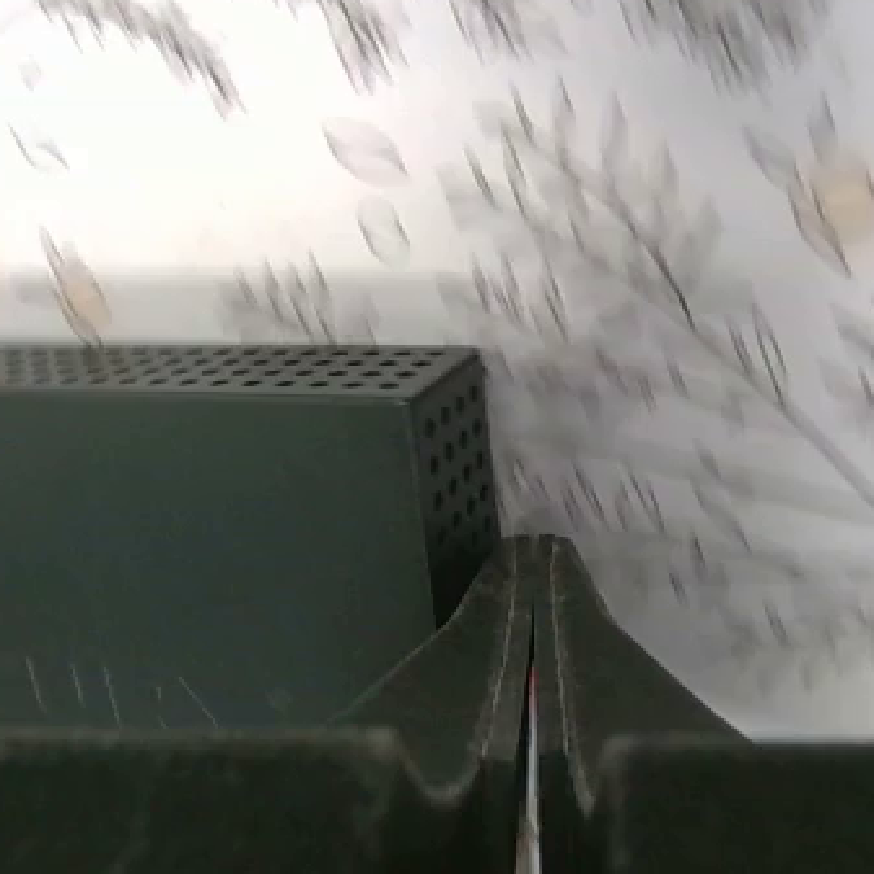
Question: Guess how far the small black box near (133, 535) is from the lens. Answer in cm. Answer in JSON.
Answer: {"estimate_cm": 14.2}

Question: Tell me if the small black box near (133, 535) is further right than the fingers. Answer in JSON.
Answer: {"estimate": false}

